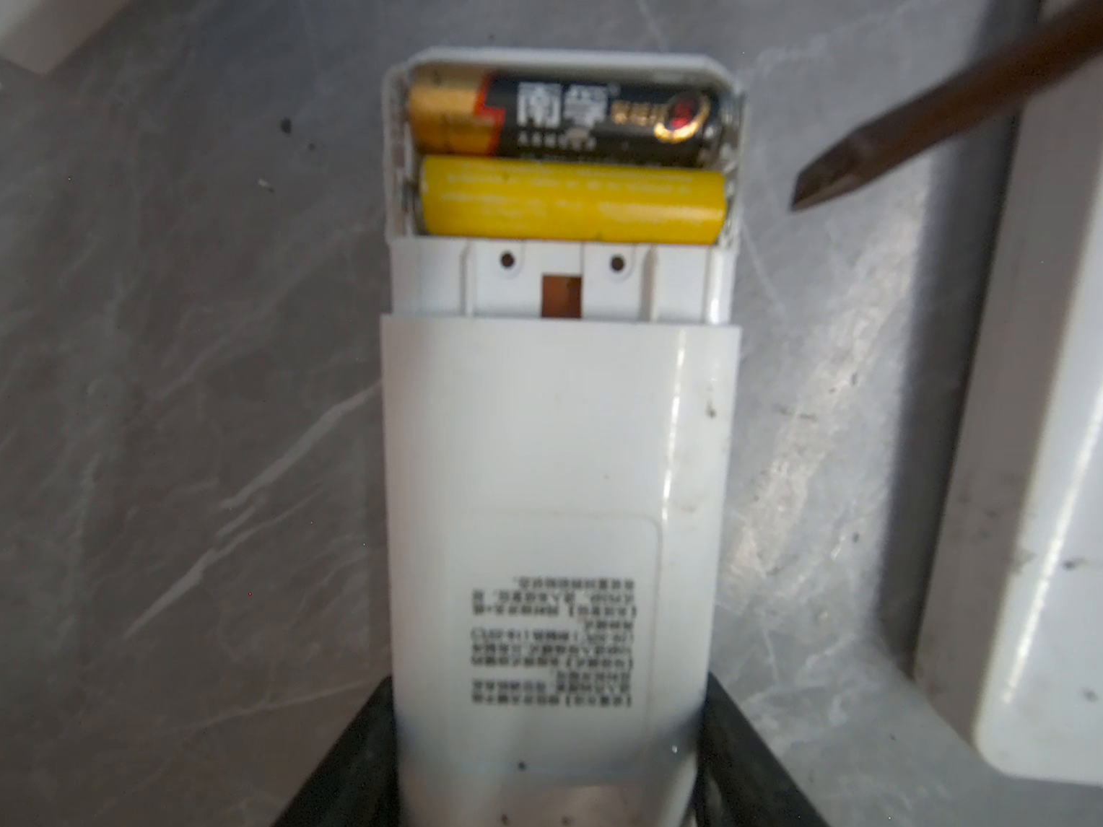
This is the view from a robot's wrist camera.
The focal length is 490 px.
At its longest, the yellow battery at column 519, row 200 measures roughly 1.7 in.
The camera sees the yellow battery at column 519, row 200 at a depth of 2.7 in.
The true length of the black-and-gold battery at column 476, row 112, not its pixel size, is 1.7 in.
